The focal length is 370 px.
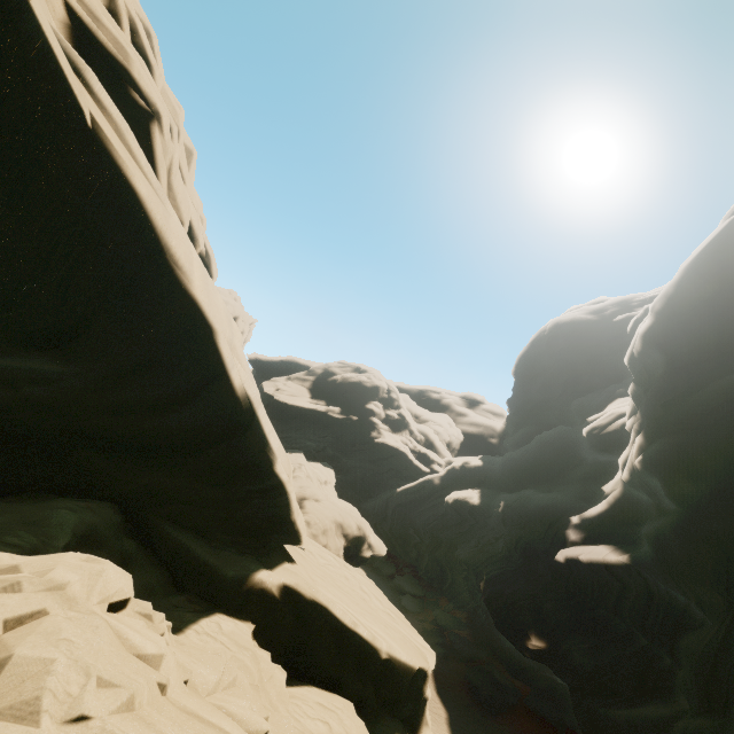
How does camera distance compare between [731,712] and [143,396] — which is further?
[731,712]

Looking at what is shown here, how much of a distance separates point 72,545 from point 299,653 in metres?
5.67

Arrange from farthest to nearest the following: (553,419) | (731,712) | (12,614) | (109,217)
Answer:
(553,419) → (731,712) → (109,217) → (12,614)

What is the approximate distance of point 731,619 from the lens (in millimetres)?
15141

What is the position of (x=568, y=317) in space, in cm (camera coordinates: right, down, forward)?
(3976, -986, 7250)

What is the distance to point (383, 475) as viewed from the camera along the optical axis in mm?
61062

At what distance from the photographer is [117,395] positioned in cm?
668

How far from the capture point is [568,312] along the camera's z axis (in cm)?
7762

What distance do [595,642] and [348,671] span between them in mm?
21590

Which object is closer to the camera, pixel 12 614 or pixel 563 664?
pixel 12 614

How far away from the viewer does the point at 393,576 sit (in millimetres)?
47625

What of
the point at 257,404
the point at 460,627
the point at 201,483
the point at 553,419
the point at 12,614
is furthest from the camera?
the point at 553,419

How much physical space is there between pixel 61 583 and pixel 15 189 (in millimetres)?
4852

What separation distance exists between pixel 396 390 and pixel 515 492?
28.3m

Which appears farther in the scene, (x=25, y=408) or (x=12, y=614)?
(x=25, y=408)

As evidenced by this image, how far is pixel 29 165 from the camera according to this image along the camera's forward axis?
15.9ft

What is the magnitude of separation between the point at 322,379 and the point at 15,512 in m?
53.6

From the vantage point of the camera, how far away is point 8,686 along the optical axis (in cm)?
234

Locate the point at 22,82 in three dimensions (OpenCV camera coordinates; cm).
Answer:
(-440, -364, 469)

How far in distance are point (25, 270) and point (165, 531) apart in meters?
6.03

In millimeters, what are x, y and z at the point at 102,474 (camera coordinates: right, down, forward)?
(-5757, 2335, 7992)

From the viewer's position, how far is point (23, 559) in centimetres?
418

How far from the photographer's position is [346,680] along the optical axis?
870 cm
